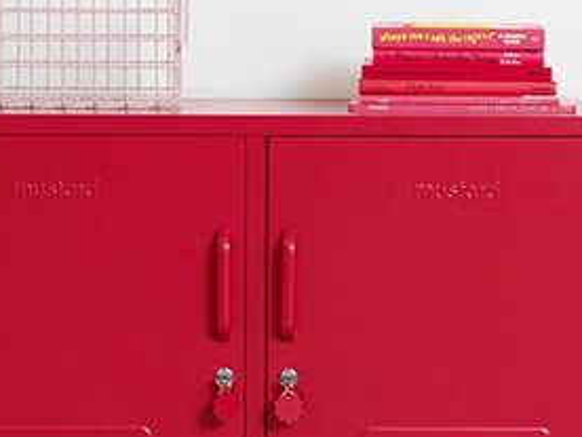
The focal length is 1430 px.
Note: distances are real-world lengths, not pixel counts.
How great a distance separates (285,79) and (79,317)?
0.58m

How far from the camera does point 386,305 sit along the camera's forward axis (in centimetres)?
202

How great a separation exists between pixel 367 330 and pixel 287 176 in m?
0.24

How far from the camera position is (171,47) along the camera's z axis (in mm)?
2312

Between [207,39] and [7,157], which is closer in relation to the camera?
[7,157]

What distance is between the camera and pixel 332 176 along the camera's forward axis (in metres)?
2.00

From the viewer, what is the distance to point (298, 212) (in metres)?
2.01

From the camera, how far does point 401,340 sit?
2028 millimetres

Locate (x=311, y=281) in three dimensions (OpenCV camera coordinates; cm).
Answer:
(3, 9, 202)

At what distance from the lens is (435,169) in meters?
2.00

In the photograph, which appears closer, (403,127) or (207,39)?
(403,127)

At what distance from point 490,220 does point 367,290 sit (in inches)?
7.7

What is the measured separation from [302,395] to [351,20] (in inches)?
26.3

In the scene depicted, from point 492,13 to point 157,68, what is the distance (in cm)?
58

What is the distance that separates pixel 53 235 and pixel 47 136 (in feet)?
0.46

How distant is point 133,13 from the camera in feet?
7.63

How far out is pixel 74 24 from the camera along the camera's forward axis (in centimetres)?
232

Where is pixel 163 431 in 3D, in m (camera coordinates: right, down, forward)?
(-0.18, 0.30, 2.04)

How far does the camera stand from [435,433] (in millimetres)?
2041

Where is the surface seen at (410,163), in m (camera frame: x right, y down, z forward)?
(0.17, -0.08, 2.00)
